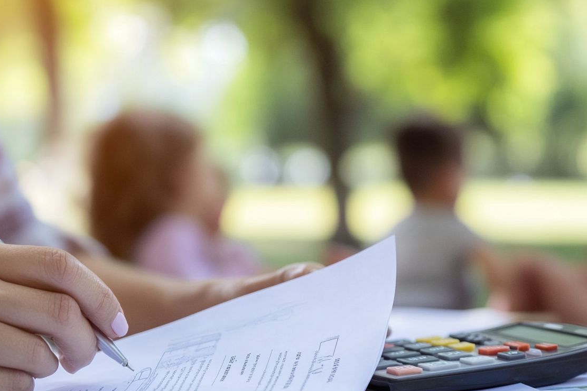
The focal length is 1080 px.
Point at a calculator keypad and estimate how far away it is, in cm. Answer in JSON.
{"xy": [454, 353], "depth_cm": 64.4}
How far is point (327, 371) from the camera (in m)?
0.579
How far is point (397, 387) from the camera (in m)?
0.596
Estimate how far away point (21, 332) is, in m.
0.591
